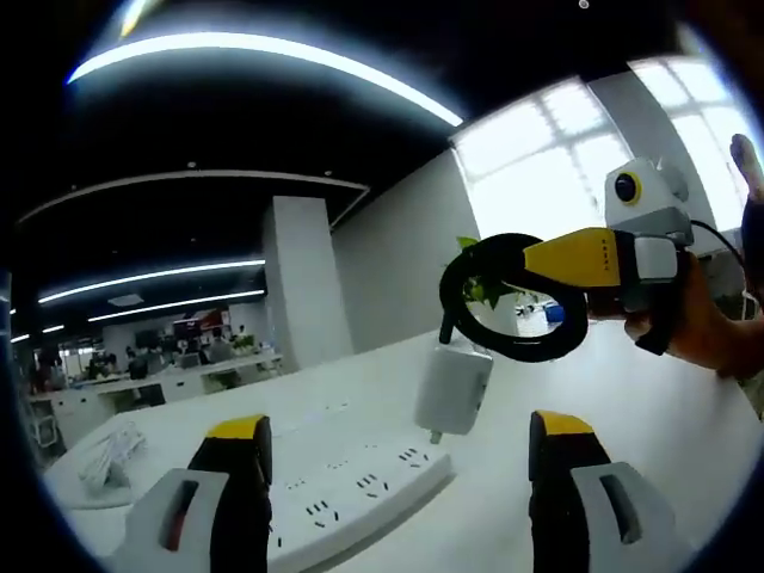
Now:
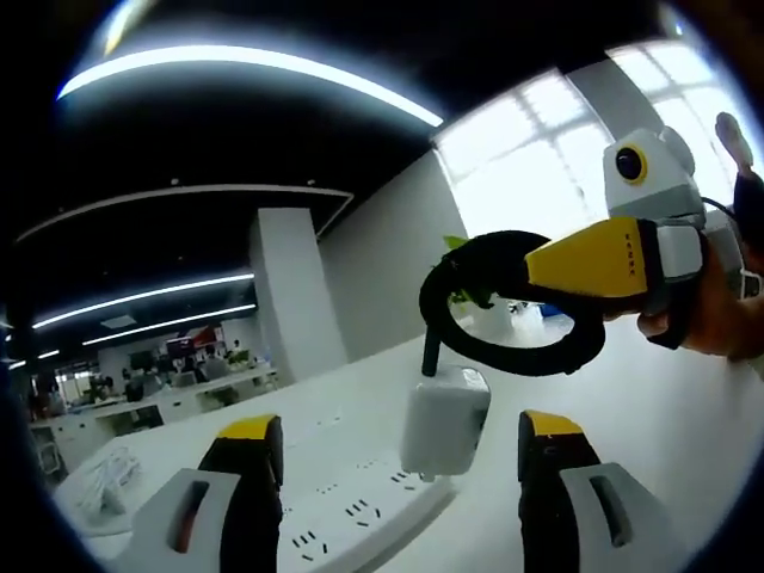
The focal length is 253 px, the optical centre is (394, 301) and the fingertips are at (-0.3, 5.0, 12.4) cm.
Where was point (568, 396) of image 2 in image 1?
[568, 394]
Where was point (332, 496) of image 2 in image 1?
[342, 471]
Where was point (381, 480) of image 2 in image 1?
[389, 458]
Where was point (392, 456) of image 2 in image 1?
[399, 436]
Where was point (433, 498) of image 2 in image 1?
[437, 477]
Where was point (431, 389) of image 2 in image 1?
[445, 352]
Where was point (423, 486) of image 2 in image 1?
[427, 464]
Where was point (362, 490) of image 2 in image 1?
[371, 466]
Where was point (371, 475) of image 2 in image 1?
[380, 454]
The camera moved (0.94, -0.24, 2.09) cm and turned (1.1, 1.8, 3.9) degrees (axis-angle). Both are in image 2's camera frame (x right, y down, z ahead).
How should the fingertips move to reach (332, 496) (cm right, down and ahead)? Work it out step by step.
Same point in image 1: (342, 471)
Lens distortion: too large to triangulate
Depth ≈ 14.1 cm
Right of the camera ≈ -4.5 cm
Down from the camera ≈ 14.2 cm
Offset = (right, down, depth) - fingertips = (-4.5, 14.2, 14.1) - (-0.3, 5.0, 12.4) = (-4.2, 9.2, 1.7) cm
Would the fingertips close on that exact spot? no
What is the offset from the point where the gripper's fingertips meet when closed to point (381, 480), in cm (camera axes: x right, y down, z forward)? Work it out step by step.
Same point in image 1: (389, 458)
Lens distortion: too large to triangulate
Depth ≈ 15.4 cm
Right of the camera ≈ -0.9 cm
Down from the camera ≈ 13.3 cm
Offset = (right, down, depth) - fingertips = (-0.9, 13.3, 15.4) - (-0.3, 5.0, 12.4) = (-0.6, 8.3, 3.0) cm
Would the fingertips close on that exact spot? no
